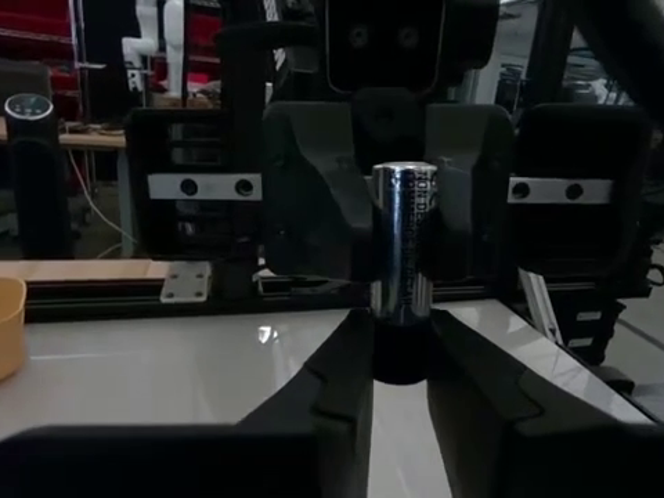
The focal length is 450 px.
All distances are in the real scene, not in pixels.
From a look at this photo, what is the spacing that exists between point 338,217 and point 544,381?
57mm

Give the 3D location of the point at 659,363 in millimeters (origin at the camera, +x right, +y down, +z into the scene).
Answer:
(1705, 595, 2224)

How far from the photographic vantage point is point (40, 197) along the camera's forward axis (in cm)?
138.4

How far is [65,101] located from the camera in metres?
3.163

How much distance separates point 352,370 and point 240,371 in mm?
384

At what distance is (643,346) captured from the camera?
7.830 feet

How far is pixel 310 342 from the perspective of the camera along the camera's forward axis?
49.1 centimetres

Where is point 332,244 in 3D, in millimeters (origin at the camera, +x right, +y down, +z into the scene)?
(0, -1, 108)

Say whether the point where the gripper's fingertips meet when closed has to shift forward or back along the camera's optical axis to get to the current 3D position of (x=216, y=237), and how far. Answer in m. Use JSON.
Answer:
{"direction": "forward", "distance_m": 0.070}

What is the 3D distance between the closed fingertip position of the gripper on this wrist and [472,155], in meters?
0.061

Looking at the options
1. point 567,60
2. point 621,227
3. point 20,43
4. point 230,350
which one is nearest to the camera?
point 621,227

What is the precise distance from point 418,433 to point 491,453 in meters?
0.333

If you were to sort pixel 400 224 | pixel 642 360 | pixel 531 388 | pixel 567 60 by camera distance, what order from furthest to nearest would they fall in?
pixel 642 360, pixel 567 60, pixel 400 224, pixel 531 388

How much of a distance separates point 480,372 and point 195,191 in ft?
0.419

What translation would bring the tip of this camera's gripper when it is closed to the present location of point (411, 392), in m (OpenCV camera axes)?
(0.060, 0.115, 0.310)

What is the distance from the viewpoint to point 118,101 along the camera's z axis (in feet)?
10.304

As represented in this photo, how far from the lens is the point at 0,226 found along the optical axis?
2955mm

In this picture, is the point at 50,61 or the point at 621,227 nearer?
the point at 621,227

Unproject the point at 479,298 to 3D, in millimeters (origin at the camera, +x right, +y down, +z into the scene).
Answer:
(211, 70, 629)

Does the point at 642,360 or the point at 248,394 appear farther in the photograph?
the point at 642,360

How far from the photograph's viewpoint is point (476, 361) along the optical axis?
7.5 cm

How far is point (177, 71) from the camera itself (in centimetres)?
237.8

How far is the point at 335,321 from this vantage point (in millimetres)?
540

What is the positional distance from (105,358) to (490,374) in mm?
447

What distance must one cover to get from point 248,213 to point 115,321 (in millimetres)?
405

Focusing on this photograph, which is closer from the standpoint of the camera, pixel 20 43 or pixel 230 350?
pixel 230 350

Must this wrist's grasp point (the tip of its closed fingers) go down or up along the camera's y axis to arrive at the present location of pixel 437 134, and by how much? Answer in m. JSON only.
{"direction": "up", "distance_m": 0.056}
